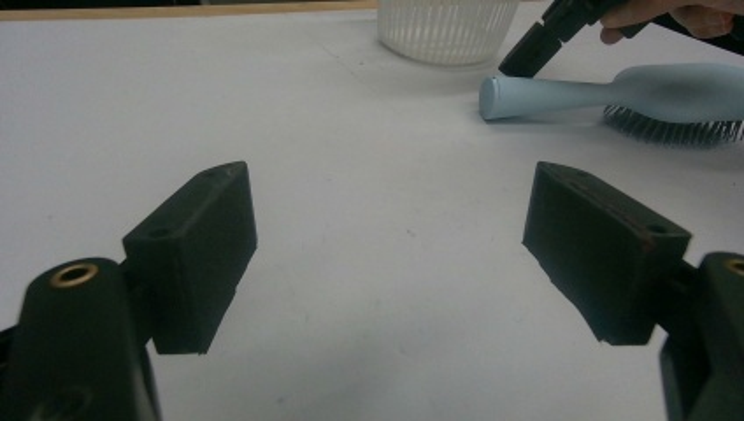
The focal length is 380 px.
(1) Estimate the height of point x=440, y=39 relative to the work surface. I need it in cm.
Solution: 2.6
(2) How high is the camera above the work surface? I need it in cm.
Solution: 12.8
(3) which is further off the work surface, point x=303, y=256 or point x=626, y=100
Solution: point x=626, y=100
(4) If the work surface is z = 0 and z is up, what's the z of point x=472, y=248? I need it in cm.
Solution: 0.0
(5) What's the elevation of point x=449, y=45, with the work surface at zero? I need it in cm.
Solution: 2.2
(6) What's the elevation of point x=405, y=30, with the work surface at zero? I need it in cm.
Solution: 2.6
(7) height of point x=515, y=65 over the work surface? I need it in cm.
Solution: 3.6
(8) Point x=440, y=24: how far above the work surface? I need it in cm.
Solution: 3.8
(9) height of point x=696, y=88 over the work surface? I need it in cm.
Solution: 4.3
